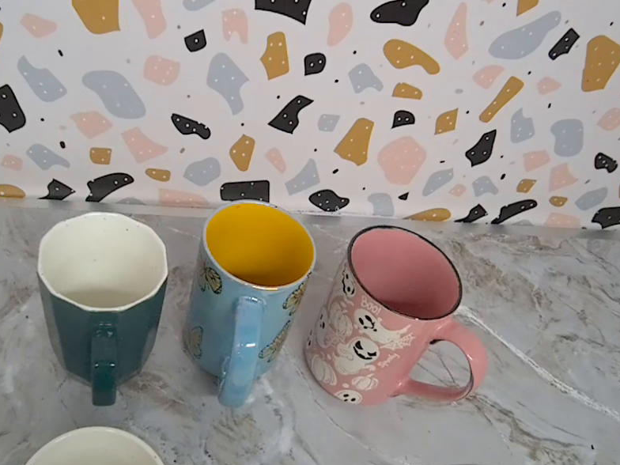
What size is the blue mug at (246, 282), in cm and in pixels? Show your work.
Real size ≈ 13.1 cm
Edge pixels: (216, 375), (272, 207)
Size in the image = √((272 − 216)² + (375 − 207)²) = 177 px
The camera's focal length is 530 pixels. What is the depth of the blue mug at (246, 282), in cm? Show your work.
Distance from the camera = focal length × real size / size in the image = 530 × 13.1 / 177 = 39.2 cm
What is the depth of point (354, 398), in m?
0.440
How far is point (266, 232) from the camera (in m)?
0.418
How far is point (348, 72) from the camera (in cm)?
51.2
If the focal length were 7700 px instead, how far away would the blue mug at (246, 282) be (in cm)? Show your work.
Distance from the camera = focal length × real size / size in the image = 7700 × 13.1 / 177 = 569.9 cm
